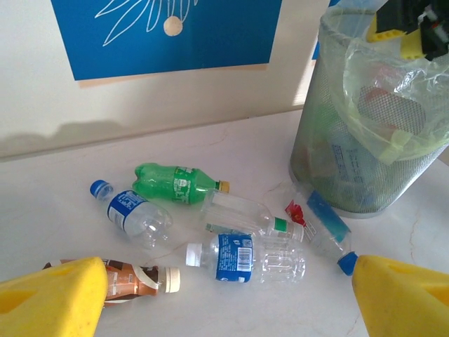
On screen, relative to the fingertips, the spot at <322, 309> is lower.
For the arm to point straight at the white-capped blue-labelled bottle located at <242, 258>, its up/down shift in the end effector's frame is 7.4 inches down.
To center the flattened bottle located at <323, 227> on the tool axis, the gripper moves 5.9 inches to the right and 7.8 inches down.
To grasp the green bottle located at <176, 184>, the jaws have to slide left.
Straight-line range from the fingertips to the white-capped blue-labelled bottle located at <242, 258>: 10.9 inches.
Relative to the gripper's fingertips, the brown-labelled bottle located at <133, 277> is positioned 4.6 inches to the left, 7.8 inches down and 7.1 inches forward.
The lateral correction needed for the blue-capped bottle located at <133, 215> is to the left.
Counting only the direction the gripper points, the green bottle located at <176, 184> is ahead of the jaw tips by 12.7 inches.
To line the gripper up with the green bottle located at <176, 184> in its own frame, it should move 3.2 inches to the left and 5.7 inches down.
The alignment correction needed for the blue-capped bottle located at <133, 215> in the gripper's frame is 5.2 inches to the left and 6.2 inches down.
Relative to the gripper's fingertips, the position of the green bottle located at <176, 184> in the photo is higher.
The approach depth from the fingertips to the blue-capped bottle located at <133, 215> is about 9.9 inches.
